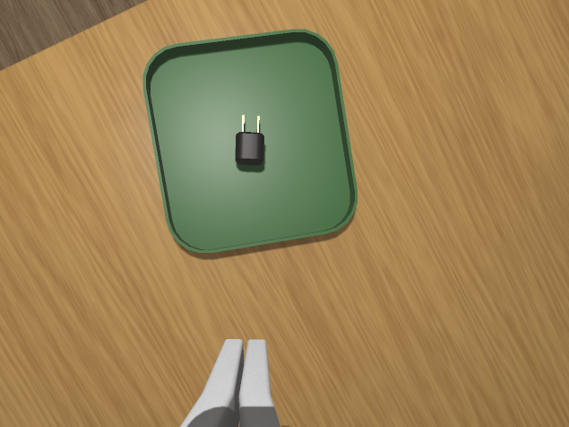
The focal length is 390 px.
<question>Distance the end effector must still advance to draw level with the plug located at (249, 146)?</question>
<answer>around 24.3 cm</answer>
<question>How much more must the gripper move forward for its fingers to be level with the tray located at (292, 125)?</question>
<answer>around 27.6 cm</answer>
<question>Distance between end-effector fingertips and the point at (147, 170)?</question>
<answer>around 27.8 cm</answer>
